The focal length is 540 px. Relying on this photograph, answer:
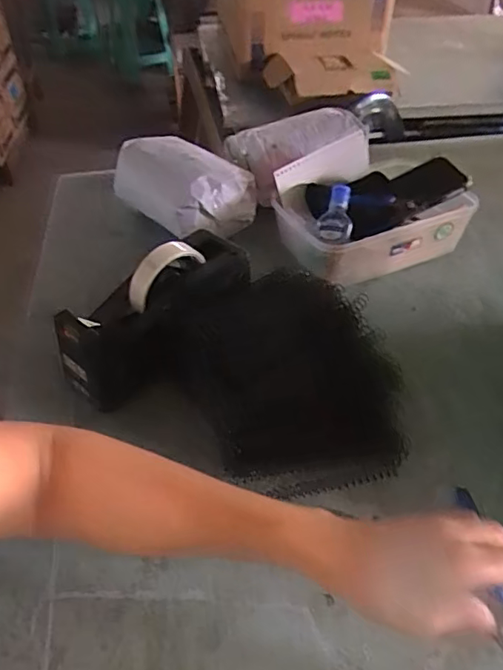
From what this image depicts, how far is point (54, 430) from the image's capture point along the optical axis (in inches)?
14.13

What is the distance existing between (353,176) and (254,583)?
0.553m

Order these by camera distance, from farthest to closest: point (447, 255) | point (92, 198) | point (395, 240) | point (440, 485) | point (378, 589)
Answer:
1. point (92, 198)
2. point (447, 255)
3. point (395, 240)
4. point (440, 485)
5. point (378, 589)

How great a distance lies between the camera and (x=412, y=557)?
303 millimetres

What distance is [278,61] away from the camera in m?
1.593

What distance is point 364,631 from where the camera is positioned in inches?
14.67

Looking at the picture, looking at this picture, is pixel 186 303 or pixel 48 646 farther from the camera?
pixel 186 303

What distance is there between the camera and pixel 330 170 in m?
0.731

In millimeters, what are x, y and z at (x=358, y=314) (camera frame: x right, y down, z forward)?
(103, -20, 518)

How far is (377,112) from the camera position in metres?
1.527

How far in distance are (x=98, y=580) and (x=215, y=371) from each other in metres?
0.205

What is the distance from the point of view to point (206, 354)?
518 millimetres

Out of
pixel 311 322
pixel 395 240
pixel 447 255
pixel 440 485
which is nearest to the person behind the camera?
pixel 440 485

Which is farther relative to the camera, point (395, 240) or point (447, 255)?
point (447, 255)

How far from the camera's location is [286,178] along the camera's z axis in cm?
71.3

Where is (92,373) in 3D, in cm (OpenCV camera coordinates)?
(-15.2, 3.7, 51.2)

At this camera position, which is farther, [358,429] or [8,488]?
[358,429]

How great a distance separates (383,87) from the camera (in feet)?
4.712

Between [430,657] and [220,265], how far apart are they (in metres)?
0.375

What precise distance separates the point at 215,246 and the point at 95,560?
31.7 centimetres

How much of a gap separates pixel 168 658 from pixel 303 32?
170.5 centimetres

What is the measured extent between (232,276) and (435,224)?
0.282 metres

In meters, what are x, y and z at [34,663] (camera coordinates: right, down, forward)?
(-0.149, 0.226, 0.368)
